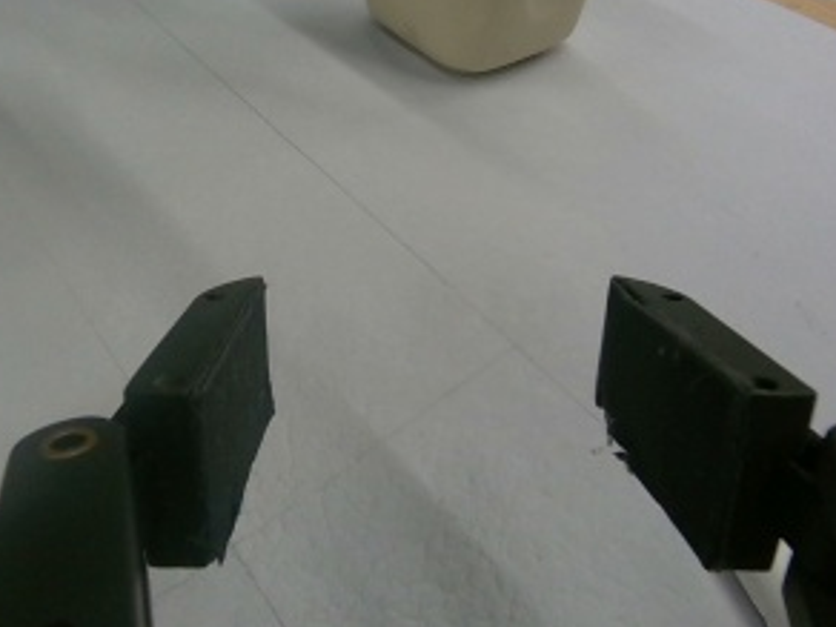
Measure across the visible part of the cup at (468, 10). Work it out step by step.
True size ≈ 9.2 cm
Endpoints: (370, 10), (582, 10)
Size in the image = 582 − 370 = 212 px
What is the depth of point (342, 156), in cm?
22.8
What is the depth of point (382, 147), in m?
0.233
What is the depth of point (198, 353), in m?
0.078
